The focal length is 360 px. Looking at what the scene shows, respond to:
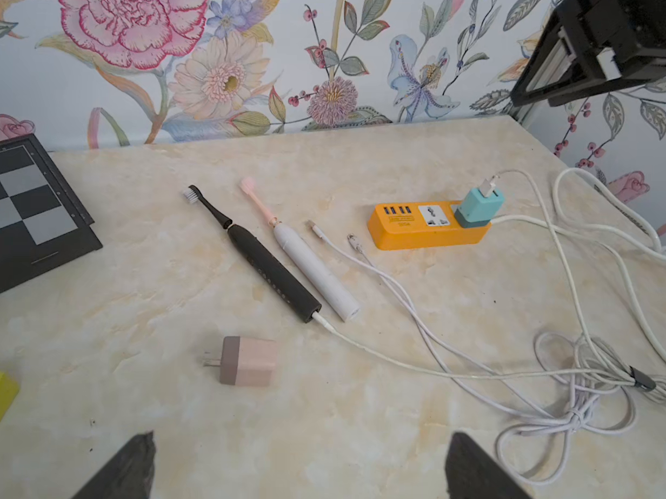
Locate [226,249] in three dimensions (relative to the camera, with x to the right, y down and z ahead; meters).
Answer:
(-0.123, 0.000, 0.406)

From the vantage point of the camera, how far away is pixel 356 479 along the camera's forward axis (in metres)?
0.298

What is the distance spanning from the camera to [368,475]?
302mm

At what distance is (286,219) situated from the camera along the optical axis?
0.458 meters

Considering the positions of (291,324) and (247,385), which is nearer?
(247,385)

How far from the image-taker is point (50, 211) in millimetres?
333

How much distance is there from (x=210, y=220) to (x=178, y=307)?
0.380 feet

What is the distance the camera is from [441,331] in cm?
41.1

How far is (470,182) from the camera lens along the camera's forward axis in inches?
23.97

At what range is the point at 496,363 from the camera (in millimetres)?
404

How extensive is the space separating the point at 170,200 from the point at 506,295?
428 millimetres

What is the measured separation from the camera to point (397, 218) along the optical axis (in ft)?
1.515

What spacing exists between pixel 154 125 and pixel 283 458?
0.437 meters

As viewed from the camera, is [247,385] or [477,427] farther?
[477,427]

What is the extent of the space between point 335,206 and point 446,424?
0.275 metres

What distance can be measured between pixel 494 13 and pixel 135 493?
30.35 inches

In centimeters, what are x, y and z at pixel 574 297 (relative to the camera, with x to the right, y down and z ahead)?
(30.3, 5.8, 49.0)

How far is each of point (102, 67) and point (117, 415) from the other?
37.3 centimetres

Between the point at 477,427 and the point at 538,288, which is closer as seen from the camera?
the point at 477,427

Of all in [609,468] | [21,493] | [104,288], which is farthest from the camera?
[609,468]

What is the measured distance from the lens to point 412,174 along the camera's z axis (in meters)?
0.585

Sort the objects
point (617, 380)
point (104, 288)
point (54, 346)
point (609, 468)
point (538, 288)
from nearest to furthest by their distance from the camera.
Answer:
point (54, 346) → point (104, 288) → point (609, 468) → point (617, 380) → point (538, 288)

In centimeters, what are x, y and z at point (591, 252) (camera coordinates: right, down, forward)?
(37.2, 0.4, 56.6)
